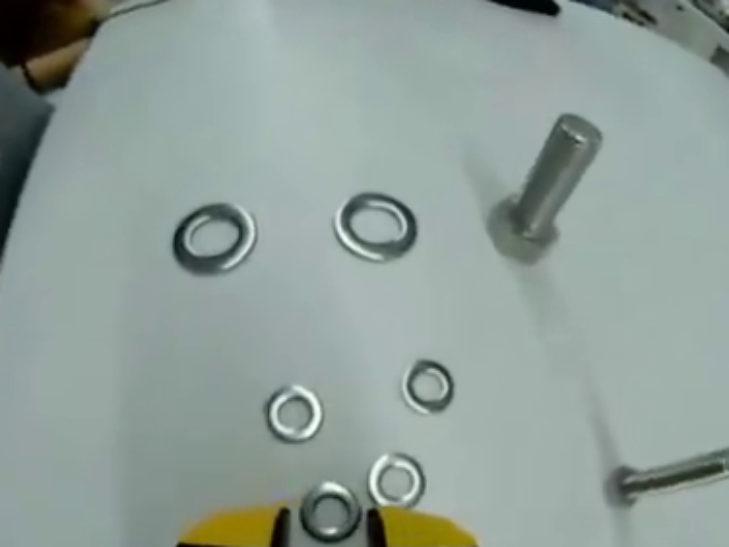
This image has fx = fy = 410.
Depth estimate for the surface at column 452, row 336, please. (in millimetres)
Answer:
149 millimetres
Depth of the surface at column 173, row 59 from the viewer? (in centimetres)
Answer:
24.9 centimetres
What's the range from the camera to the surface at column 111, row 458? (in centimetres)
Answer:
11.0 centimetres
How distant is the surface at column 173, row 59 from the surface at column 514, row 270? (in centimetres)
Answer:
26.5 centimetres
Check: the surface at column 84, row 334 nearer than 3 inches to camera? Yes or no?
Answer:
No
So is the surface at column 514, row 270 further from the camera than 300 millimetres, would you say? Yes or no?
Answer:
No
